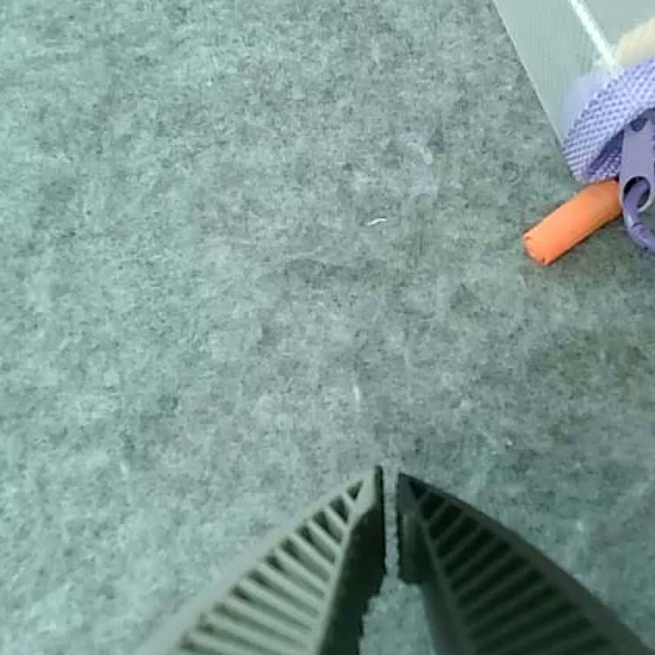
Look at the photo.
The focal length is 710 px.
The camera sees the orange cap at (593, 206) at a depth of 7 in.
